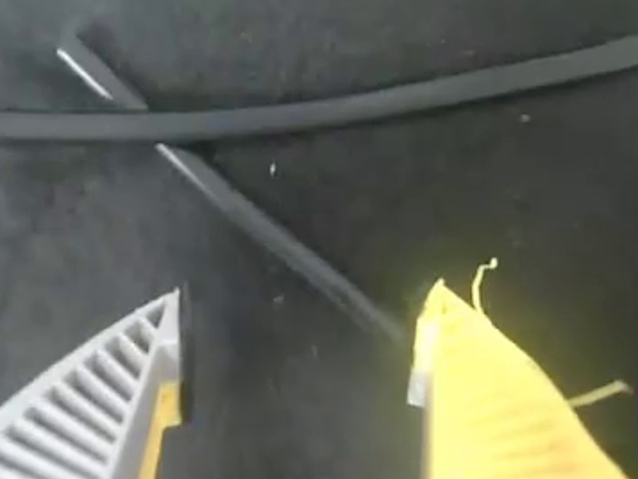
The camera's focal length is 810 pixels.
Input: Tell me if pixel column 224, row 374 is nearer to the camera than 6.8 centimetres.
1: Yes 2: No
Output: 2
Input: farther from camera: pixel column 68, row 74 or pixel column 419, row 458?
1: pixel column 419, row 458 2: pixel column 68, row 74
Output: 1
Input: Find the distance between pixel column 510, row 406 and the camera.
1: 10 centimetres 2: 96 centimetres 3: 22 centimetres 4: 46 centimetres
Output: 1
